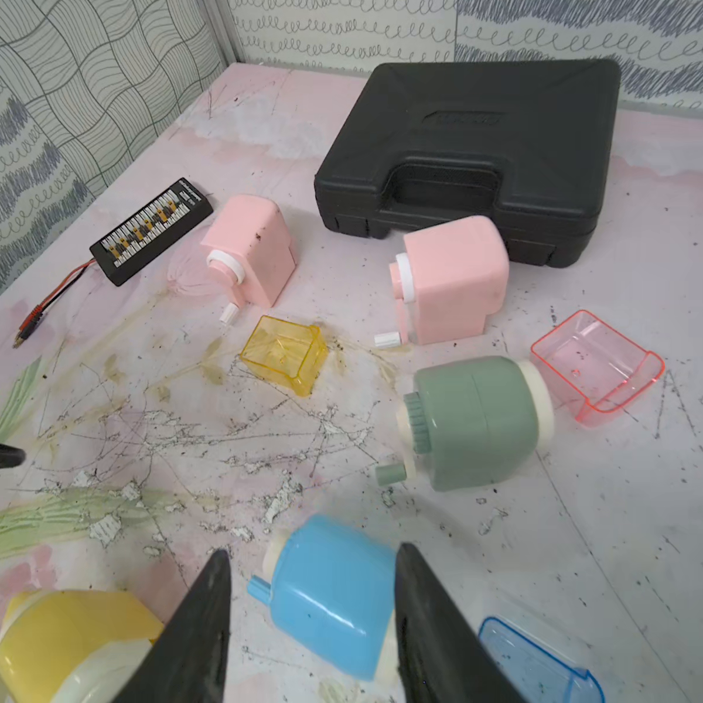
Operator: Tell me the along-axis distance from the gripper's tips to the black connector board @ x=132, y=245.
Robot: about 39.6 cm
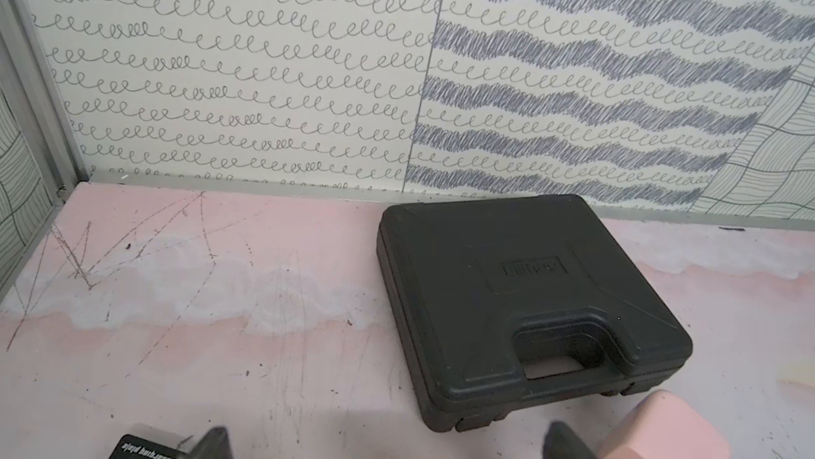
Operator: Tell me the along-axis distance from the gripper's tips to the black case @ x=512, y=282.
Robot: about 24.8 cm
